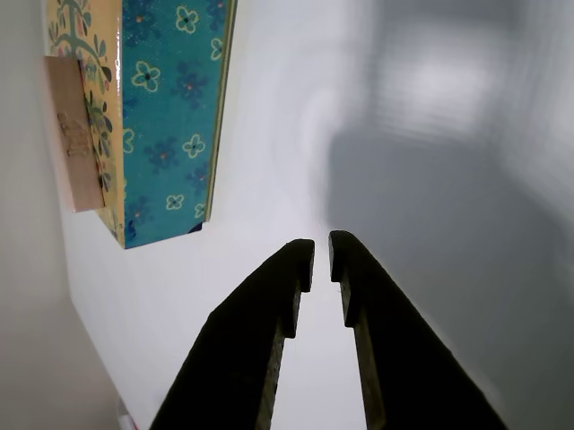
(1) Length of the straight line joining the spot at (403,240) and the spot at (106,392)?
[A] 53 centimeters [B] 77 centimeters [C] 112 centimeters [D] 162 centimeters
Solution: B
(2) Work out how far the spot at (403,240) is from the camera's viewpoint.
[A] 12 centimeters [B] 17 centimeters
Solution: B
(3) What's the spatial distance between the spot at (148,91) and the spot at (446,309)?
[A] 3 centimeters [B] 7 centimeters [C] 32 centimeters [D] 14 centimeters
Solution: D
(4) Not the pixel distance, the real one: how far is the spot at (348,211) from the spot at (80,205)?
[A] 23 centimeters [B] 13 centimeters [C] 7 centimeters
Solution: B
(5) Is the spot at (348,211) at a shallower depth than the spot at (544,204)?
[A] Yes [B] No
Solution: B
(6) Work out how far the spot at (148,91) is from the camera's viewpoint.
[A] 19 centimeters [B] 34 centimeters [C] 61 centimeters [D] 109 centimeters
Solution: A
